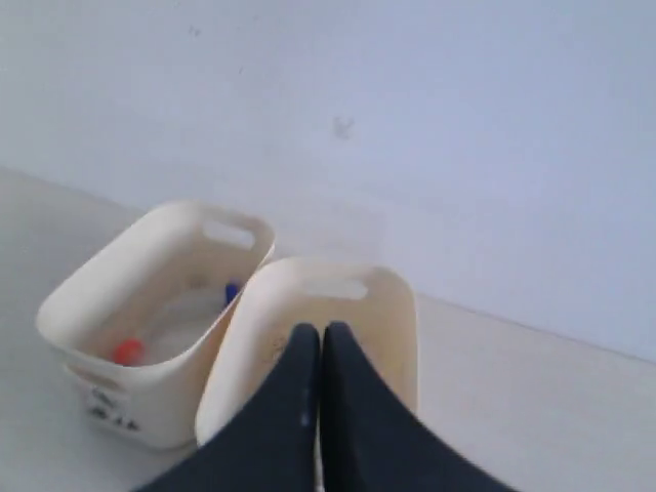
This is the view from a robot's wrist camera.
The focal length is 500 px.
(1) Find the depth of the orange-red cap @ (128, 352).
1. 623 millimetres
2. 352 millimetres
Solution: 1. 623 millimetres
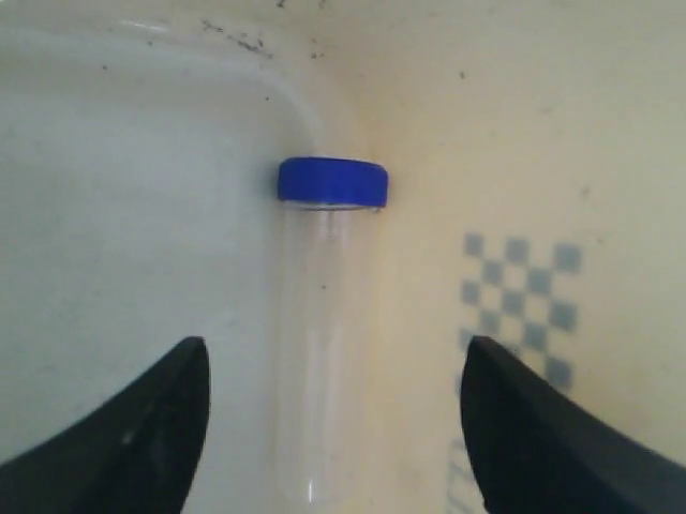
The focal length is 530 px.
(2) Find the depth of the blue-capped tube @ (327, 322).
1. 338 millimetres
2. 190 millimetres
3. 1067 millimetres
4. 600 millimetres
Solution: 2. 190 millimetres
